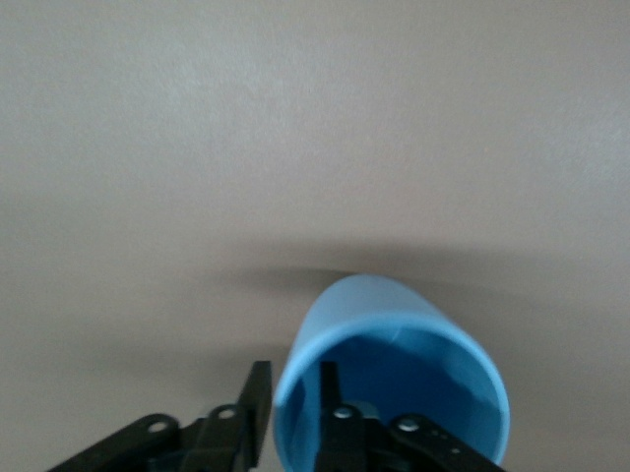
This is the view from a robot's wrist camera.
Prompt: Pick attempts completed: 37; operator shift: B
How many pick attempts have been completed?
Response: 37 pick attempts

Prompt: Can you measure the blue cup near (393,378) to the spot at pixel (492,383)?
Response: 7.1 cm

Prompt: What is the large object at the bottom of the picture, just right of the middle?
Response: It is a light blue cup.

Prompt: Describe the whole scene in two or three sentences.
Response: A light blue cup lies on a plain greyish-beige surface, with its open end towards the camera. Two black gripper fingers come in from the bottom edge, one of them reaching into the cup's opening. Soft shadows fall on the otherwise empty surface.

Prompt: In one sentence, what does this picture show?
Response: It shows a black gripper with one finger inside the opening of a light blue cup on a plain, pale surface.

